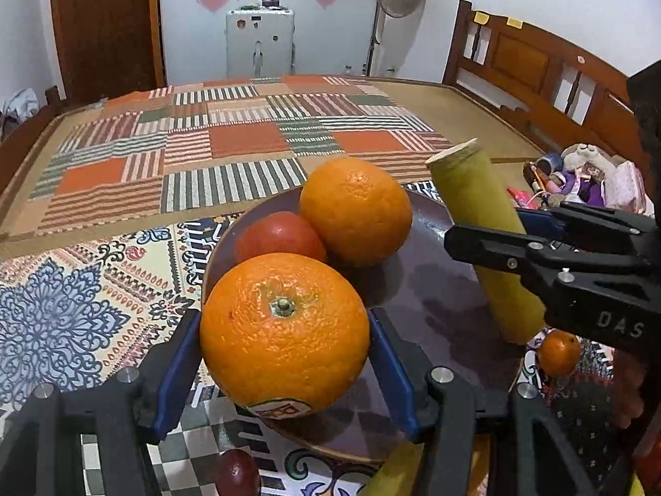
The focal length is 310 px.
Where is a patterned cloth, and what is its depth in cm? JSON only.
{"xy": [49, 312], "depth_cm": 16.6}
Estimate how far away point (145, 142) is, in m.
0.712
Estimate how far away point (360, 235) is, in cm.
15.6
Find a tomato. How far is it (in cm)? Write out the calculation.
Location: (278, 234)
Edges: (236, 237), (319, 237)
Apparent size = 319 − 236 = 83 px
True size ≈ 4.3 cm
Distance = focal length × true size / apparent size = 310 × 4.3 / 83 = 16.1 cm
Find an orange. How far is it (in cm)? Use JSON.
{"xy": [285, 330], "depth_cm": 8.7}
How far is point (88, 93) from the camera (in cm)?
199.7
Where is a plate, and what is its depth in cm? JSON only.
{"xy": [436, 304], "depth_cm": 17.2}
